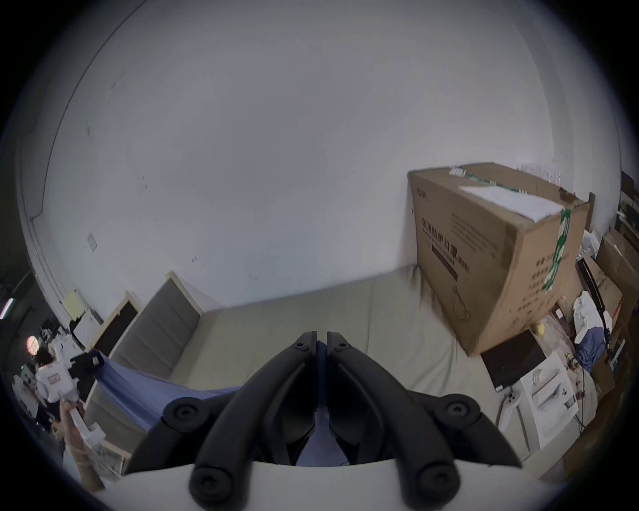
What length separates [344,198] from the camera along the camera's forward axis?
0.82 meters

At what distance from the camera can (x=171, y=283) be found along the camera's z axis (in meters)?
1.01

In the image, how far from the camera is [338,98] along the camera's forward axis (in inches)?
23.24

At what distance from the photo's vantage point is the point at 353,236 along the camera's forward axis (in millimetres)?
909

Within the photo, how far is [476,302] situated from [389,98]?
0.82 m

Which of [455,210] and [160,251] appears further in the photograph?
[160,251]

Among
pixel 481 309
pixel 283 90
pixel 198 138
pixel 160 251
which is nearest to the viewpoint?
pixel 481 309

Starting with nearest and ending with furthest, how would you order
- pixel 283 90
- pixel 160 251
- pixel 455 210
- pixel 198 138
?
pixel 455 210 → pixel 283 90 → pixel 198 138 → pixel 160 251

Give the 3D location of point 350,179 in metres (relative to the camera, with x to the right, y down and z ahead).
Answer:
(0.135, -0.333, 0.776)

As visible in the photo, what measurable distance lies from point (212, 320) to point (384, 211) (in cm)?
122.4

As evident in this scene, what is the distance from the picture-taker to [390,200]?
815 millimetres

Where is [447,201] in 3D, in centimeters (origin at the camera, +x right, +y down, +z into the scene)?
(40.5, -17.3, 49.8)

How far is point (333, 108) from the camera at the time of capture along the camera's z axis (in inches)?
24.21

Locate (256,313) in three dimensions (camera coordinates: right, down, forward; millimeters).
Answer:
(-366, 332, 1031)

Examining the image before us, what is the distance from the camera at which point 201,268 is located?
3.373 ft

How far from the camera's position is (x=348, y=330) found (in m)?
0.76

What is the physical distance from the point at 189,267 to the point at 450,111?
65.98 inches

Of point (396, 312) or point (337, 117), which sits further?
point (396, 312)

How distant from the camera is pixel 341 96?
58.4cm

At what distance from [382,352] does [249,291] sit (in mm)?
835

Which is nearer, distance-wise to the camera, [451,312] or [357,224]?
[451,312]

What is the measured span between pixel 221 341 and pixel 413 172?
4.261ft

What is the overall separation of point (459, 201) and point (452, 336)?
486 millimetres
